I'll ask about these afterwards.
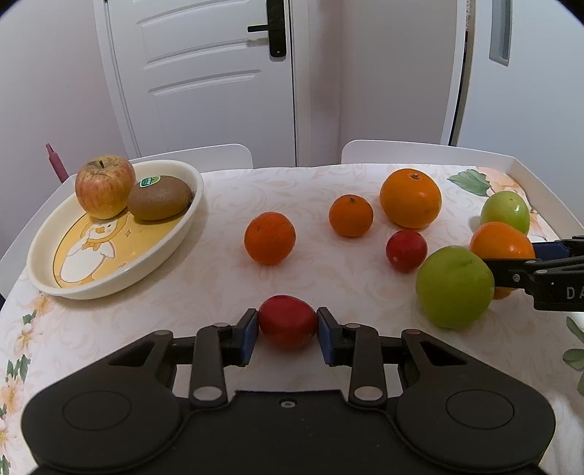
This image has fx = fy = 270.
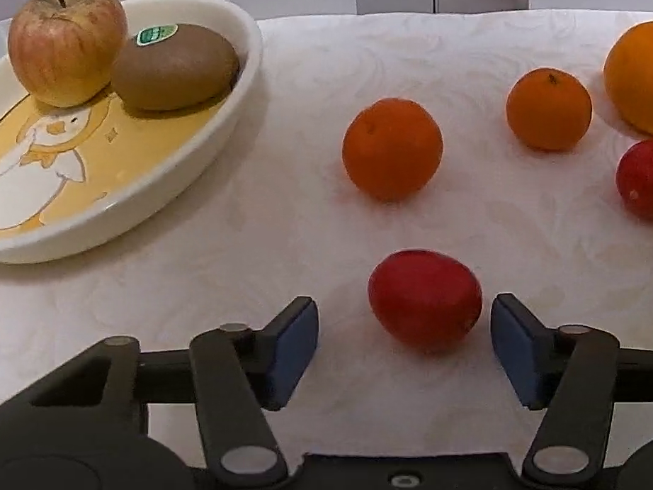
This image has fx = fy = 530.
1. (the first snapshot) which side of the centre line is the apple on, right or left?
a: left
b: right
a
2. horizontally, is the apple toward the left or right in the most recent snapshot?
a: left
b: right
a
